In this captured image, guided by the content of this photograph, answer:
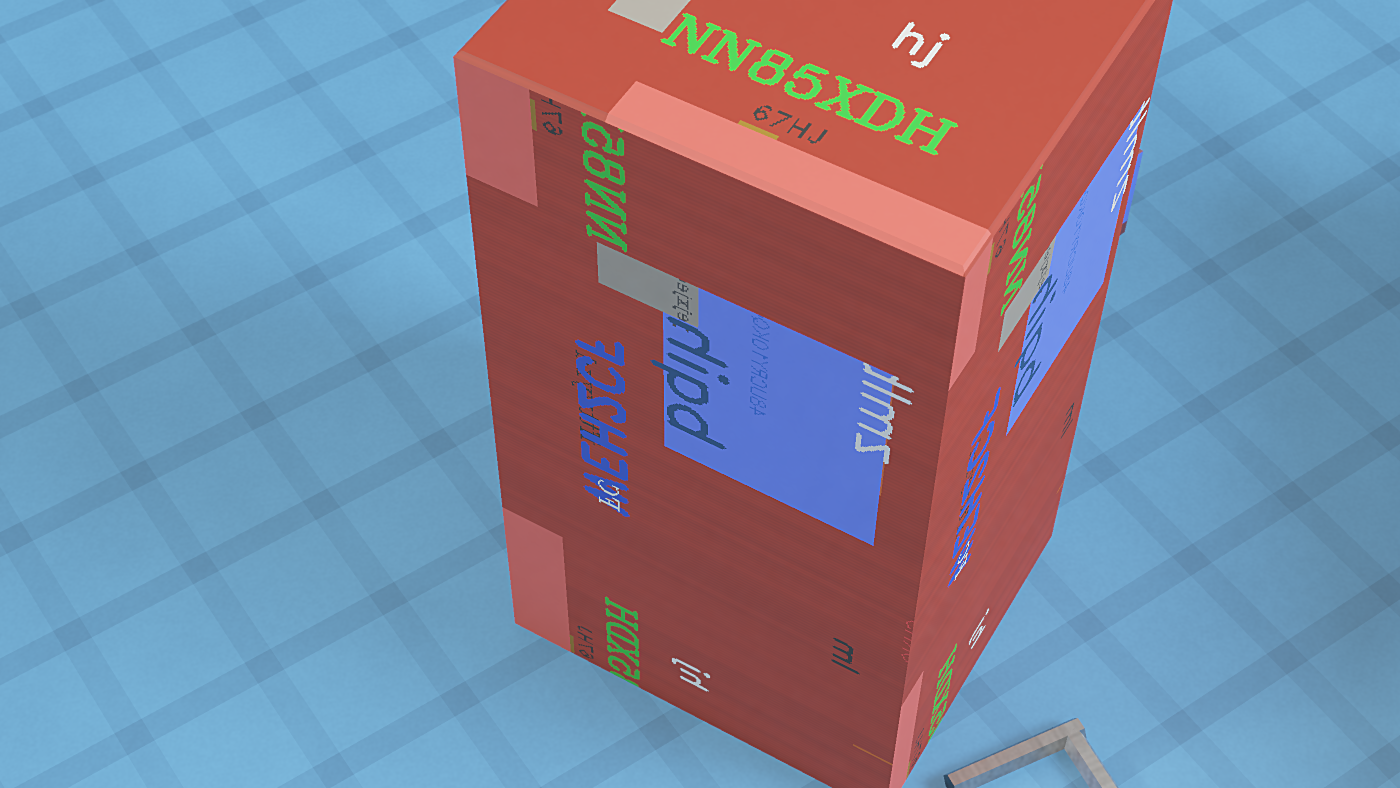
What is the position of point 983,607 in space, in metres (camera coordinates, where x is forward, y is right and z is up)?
(0.361, 0.045, -0.034)

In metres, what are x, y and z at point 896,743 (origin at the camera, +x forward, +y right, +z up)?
(0.342, 0.030, -0.053)

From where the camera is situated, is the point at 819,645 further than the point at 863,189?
Yes

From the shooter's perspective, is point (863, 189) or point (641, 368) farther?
point (641, 368)

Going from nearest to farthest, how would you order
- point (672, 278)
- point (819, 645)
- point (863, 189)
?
1. point (863, 189)
2. point (672, 278)
3. point (819, 645)

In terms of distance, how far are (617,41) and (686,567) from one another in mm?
91

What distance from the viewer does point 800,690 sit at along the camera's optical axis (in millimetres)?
346

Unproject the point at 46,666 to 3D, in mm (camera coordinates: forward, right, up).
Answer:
(377, -108, -45)

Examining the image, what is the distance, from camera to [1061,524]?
395 mm

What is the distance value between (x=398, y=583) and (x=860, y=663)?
0.094m

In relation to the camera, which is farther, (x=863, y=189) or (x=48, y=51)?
(x=48, y=51)

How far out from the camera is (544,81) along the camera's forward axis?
0.902 feet

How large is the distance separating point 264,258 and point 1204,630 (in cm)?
18.7

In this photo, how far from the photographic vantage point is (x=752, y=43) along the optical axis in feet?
0.917

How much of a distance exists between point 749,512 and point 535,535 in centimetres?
5.1

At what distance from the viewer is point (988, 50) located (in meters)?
0.279

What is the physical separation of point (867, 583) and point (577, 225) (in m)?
0.066

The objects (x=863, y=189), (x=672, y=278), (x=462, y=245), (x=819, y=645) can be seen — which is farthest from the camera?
(x=462, y=245)

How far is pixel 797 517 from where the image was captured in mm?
311

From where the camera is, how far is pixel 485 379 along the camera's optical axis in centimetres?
41.4

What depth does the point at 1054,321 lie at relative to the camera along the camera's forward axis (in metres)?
0.315

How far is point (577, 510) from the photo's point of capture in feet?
1.124

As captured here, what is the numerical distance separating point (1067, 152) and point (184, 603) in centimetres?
18.2
